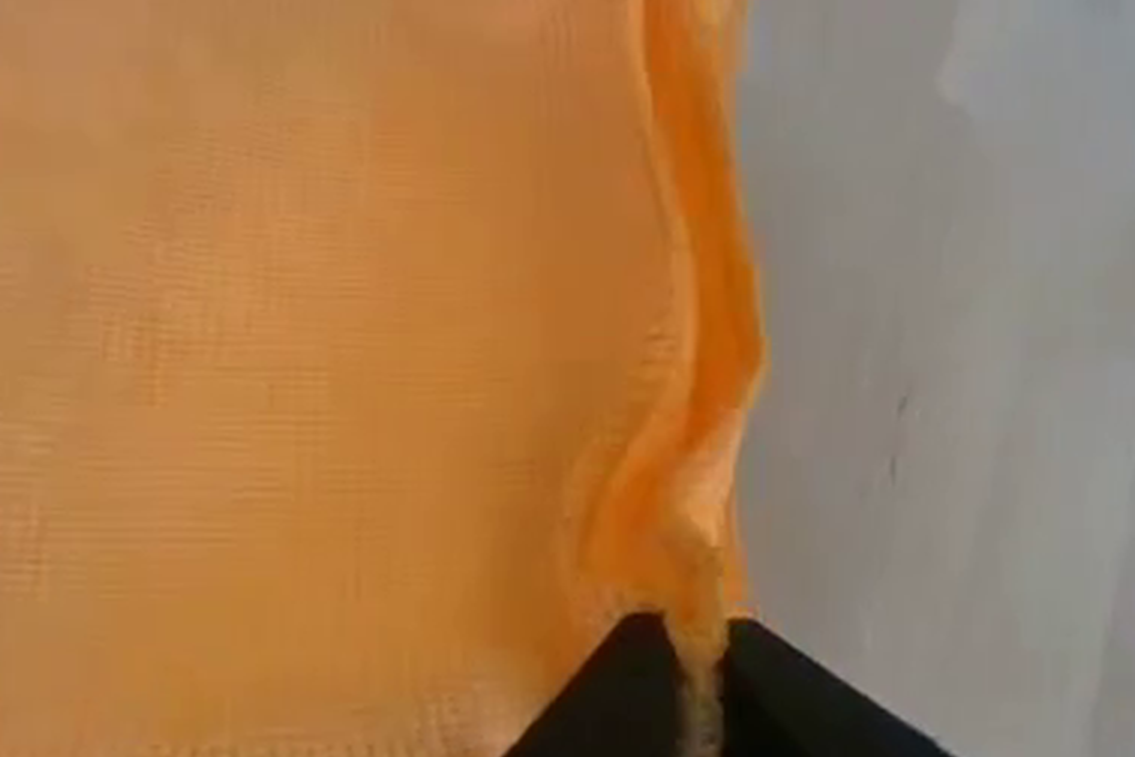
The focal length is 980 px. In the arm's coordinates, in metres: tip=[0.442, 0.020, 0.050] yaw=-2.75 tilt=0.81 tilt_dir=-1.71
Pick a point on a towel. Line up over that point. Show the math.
Towel: pixel (190, 370)
Spot straight below the gripper: (483, 732)
Error right in the picture ≈ -0.051 m
Error up in the picture ≈ 0.050 m
Picture right, in the arm's axes = (cos(yaw), sin(yaw)) = (cos(-2.75), sin(-2.75)) = (-0.924, -0.382)
Picture up, in the arm's axes = (-sin(yaw), cos(yaw)) = (0.382, -0.924)
Move = error right × picture right + error up × picture up = -0.051 × (-0.924, -0.382) + 0.050 × (0.382, -0.924) = (0.066, -0.027) m
Goal = tip + move = (0.442, 0.020) + (0.066, -0.027) = (0.508, -0.007) m
Distance to move = √(0.066² + (-0.027)²) = 0.071 m
Lined up to begin with (within 0.02 m)? 0.071 ≥ 0.02, so no
